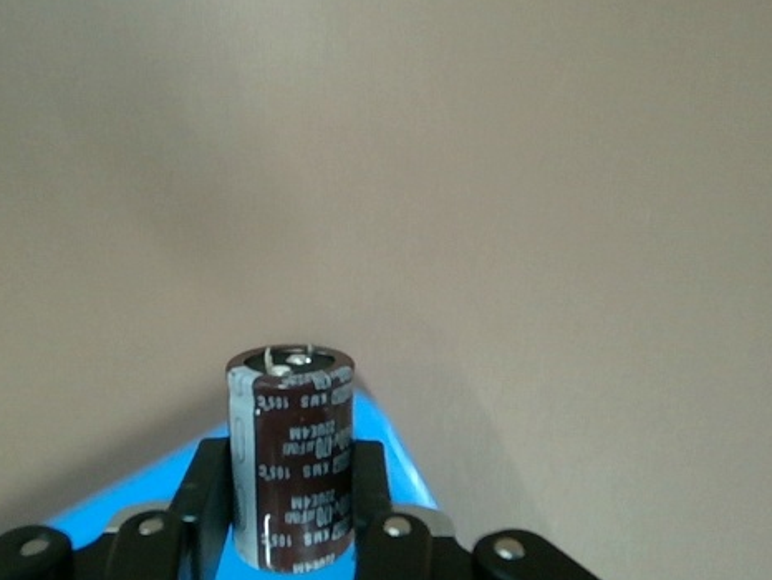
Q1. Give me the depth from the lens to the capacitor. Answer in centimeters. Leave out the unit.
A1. 13.9

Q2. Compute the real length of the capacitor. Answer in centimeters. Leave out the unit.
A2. 5.1

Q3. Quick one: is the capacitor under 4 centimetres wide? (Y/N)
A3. Y.

